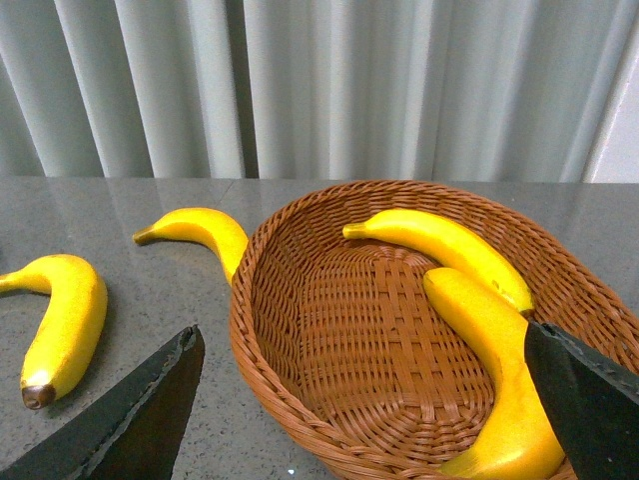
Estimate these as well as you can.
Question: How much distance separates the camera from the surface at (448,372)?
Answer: Estimated at 279mm.

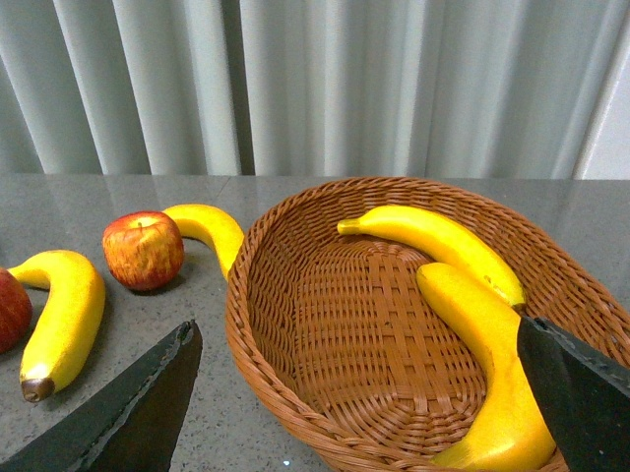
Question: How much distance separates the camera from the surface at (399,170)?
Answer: Estimated at 648mm.

